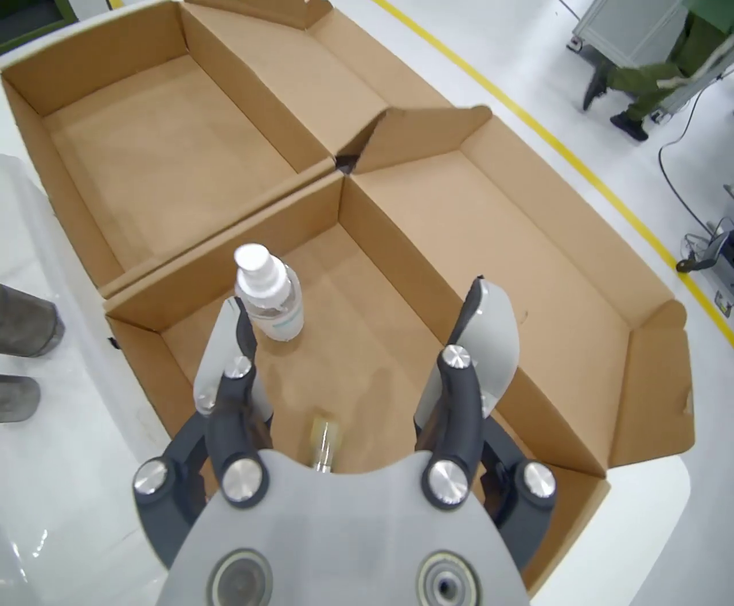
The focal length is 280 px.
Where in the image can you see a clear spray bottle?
(268,298)

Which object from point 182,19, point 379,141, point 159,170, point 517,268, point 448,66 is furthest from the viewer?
point 448,66

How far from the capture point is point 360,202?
0.24m

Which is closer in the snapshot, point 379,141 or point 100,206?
point 379,141

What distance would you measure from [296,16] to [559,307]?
0.54 meters

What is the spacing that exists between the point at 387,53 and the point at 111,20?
34.7 cm

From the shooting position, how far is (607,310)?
0.954 feet

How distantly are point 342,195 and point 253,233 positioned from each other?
9.0cm

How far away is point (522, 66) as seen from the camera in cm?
150.9

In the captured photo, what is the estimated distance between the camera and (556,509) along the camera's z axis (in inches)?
7.30

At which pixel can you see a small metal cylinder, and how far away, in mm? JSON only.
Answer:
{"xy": [325, 437], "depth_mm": 224}

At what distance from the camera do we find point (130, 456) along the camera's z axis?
0.679 feet

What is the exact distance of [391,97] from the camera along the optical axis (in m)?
0.38

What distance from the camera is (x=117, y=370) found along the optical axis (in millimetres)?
160

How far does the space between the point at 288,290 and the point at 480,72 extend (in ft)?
6.10

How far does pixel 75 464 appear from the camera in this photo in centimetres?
19.8

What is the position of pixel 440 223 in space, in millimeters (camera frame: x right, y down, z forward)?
(75, -59, 247)

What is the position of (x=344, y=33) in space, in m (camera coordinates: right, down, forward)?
(-0.018, -0.395, 0.405)

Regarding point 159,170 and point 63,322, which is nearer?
point 63,322
